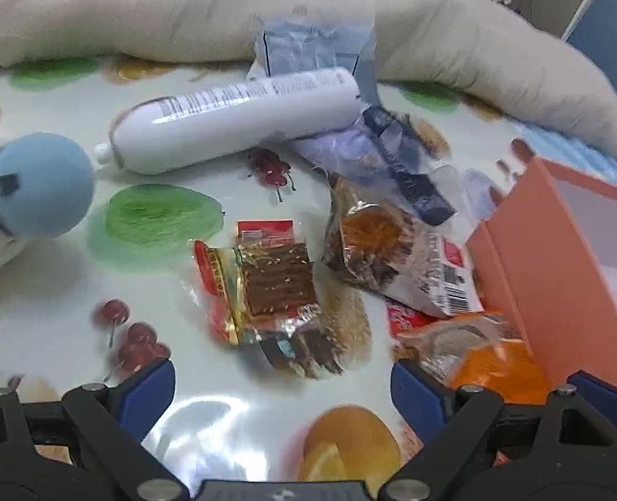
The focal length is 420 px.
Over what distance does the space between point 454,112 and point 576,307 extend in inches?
15.45

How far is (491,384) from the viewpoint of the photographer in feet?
0.802

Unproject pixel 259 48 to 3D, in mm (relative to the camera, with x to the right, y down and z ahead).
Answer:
(-51, -222, 424)

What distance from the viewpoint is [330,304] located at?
30.4 centimetres

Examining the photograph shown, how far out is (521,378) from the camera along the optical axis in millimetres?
250

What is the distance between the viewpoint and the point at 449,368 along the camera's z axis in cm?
26.4

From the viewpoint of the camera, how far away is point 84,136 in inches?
13.38

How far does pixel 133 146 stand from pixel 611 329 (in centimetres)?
36.5

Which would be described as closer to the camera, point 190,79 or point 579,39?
point 190,79

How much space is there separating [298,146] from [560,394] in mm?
322

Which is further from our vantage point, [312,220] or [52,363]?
[312,220]

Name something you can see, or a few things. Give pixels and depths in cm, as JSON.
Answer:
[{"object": "chocolate wafer pack", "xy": [280, 297], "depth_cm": 28.9}, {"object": "fruit-print tablecloth", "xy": [21, 331], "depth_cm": 22.2}, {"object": "white tube-shaped pack", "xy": [235, 120], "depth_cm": 32.3}]

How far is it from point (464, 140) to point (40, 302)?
51.2 cm

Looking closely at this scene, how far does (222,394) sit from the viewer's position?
0.791 ft

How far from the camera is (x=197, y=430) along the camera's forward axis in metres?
0.223

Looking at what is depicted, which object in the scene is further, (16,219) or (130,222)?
(130,222)

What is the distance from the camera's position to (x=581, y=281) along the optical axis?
0.839ft

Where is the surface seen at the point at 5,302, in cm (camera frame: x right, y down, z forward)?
(-20.3, 3.3, 22.9)
